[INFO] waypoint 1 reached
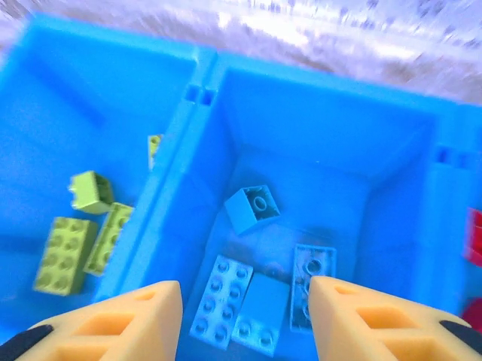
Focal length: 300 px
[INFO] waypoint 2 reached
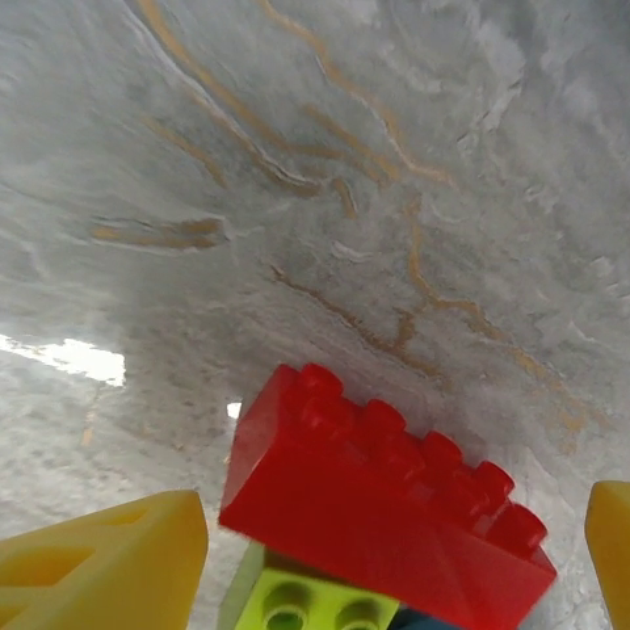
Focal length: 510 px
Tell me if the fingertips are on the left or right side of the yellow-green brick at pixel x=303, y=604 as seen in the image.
right
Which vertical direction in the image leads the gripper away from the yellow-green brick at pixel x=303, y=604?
up
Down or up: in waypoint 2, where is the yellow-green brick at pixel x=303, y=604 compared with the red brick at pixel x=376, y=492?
down
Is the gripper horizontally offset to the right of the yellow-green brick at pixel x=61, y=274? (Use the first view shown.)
yes
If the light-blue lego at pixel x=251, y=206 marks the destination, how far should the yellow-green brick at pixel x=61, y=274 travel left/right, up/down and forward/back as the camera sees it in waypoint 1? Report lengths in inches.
right by 6.4 inches, up by 2.3 inches, forward by 0.2 inches
